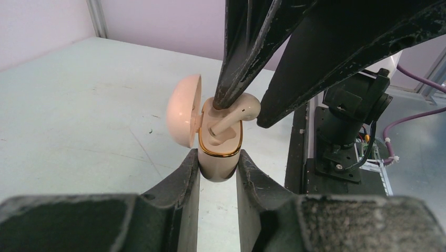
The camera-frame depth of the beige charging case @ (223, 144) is 11.2 cm.
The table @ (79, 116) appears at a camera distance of 44.2 cm.
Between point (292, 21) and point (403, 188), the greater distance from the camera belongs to point (403, 188).
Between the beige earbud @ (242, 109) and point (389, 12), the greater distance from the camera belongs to the beige earbud @ (242, 109).
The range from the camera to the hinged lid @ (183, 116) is 10.1 cm.
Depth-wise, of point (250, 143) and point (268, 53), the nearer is point (268, 53).
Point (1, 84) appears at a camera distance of 50.7 cm.
